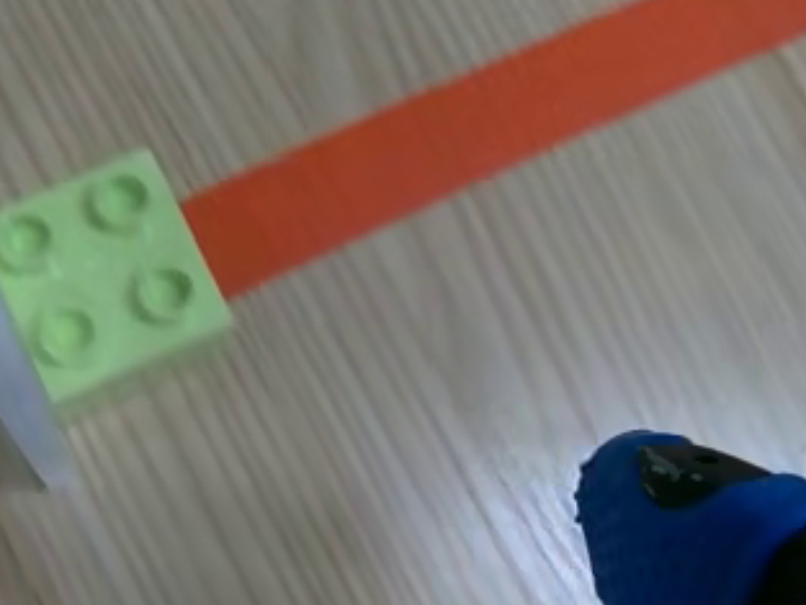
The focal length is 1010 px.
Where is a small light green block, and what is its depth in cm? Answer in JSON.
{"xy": [99, 271], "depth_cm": 15.6}
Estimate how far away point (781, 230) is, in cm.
18.8
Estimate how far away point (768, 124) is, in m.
0.190
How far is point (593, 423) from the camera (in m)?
0.181
